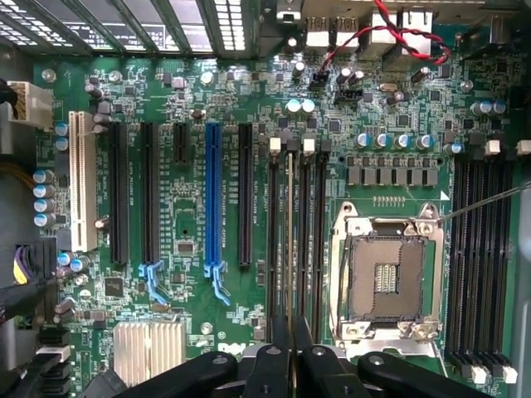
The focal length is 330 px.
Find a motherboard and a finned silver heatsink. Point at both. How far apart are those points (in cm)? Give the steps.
Motherboard: pixel (220, 196), depth ≈ 21.3 cm
Finned silver heatsink: pixel (148, 347), depth ≈ 21.5 cm
Offset across the image ≈ 11.1 cm
Depth offset = 21.5 - 21.3 = 0.2 cm
Straight-line distance = sqrt(offset across the image^2 + depth offset^2) = sqrt(11.1^2 + 0.2^2) = 11.1 cm
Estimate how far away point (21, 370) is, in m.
0.216
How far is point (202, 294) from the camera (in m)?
0.221
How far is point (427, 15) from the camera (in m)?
0.183
